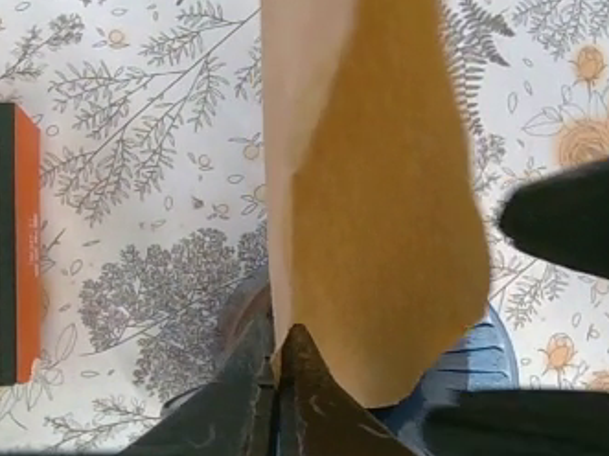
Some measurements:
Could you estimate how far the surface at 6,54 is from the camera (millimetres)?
382 mm
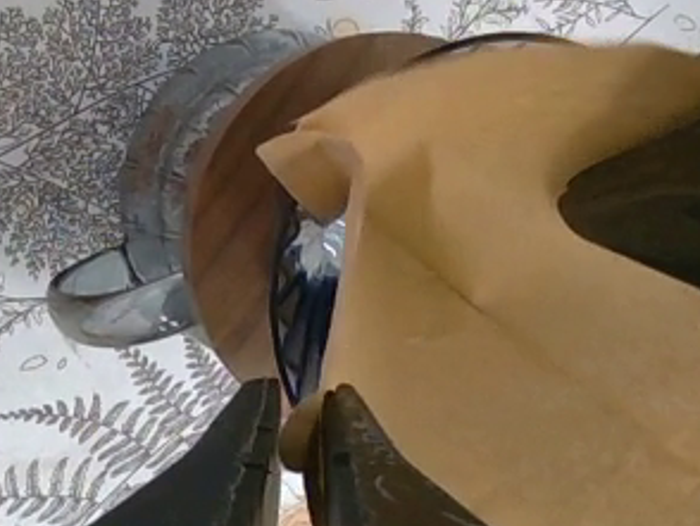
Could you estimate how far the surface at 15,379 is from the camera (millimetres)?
304 mm
